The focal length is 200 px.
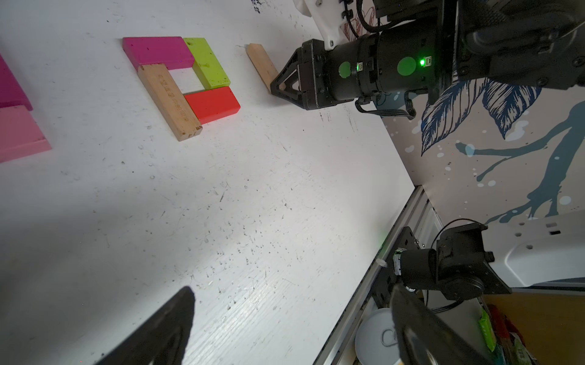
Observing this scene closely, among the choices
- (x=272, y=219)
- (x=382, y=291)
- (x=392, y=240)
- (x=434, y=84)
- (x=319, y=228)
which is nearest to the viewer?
(x=434, y=84)

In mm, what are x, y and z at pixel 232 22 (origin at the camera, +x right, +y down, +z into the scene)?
(-92, -228, 318)

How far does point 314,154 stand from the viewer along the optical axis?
1.133 feet

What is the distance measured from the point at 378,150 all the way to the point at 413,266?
0.249 m

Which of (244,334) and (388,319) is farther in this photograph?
(388,319)

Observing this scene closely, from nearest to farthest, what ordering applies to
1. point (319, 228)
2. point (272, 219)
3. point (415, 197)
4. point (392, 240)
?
point (272, 219) → point (319, 228) → point (392, 240) → point (415, 197)

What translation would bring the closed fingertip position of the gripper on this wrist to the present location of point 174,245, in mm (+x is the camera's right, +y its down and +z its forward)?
(-107, 7, 92)

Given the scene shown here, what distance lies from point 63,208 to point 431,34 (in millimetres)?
314

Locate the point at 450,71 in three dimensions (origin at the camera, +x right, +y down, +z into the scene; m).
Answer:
(0.142, -0.089, 0.183)

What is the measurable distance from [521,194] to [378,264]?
0.389 m

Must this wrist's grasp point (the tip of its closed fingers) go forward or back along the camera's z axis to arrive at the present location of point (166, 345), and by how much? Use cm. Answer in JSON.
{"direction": "back", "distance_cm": 1.9}

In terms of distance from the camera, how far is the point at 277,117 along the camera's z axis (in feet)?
1.042

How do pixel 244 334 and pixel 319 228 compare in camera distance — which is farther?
pixel 319 228

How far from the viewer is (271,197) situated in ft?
0.877

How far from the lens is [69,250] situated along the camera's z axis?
147mm

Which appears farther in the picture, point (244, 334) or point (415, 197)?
point (415, 197)

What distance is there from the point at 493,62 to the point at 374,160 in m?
0.330

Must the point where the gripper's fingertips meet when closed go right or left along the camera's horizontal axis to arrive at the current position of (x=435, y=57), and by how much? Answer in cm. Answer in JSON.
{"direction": "right", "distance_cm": 12.1}

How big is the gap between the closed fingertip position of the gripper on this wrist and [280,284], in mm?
159

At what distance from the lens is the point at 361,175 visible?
1.370 feet

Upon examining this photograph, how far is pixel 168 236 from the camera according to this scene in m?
0.186

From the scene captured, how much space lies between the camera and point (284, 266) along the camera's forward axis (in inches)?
9.80

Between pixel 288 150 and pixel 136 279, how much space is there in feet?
0.729

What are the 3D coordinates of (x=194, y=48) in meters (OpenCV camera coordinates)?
(-0.116, -0.145, 0.245)

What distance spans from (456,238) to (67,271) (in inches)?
17.43

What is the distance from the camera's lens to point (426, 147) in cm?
55.8

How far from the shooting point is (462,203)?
1.786 feet
